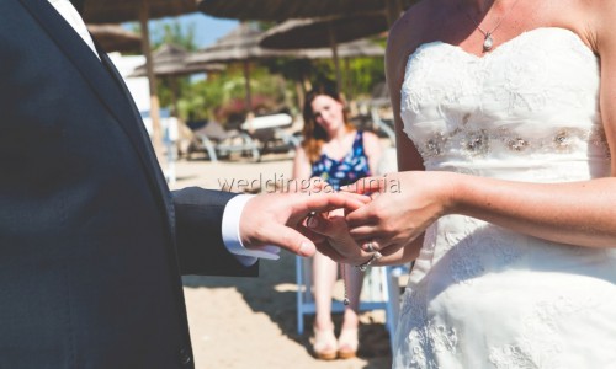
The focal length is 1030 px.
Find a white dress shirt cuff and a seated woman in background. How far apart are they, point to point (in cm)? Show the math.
White dress shirt cuff: at (235, 238), depth: about 158.5 cm
Seated woman in background: at (338, 170), depth: about 406.3 cm
Offset in the image plane: about 26.9 cm
Depth offset = 406.3 - 158.5 = 247.8 cm
Total distance = sqrt(offset in the image plane^2 + depth offset^2) = sqrt(26.9^2 + 247.8^2) = 249.3 cm
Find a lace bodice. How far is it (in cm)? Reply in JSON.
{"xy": [506, 107], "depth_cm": 164.2}
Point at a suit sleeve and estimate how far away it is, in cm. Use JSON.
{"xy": [205, 234], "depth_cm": 161.9}
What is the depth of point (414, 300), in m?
1.787
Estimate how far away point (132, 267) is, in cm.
139.9
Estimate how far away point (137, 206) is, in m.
1.403
